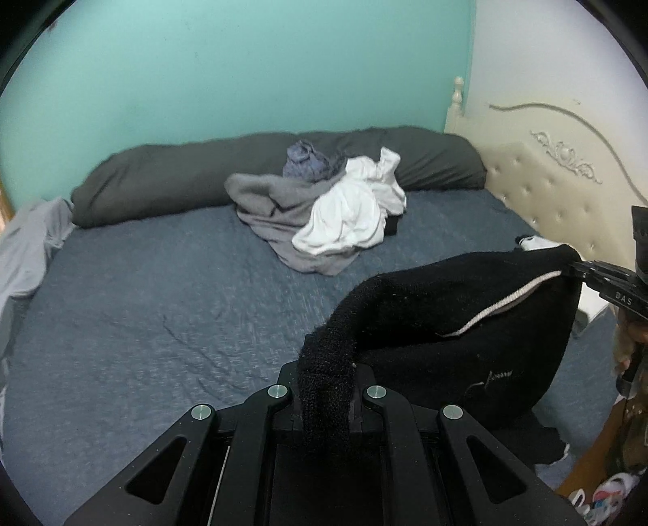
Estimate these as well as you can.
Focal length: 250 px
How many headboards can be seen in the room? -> There is one headboard.
What depth does the camera see the dark grey bolster seen at (182, 178) at? -> 0.705 m
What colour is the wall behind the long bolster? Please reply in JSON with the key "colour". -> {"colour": "turquoise"}
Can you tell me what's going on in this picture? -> A gripper holds a black fabric item with a pale zip over a bed, where a small pile of clothes lies near a long bolster.
how far away is the blue-grey bed sheet seen at (142, 324) from the camera in this shot -> 0.438 m
Next: point (369, 119) or point (382, 254), which is closer to the camera? -> point (382, 254)
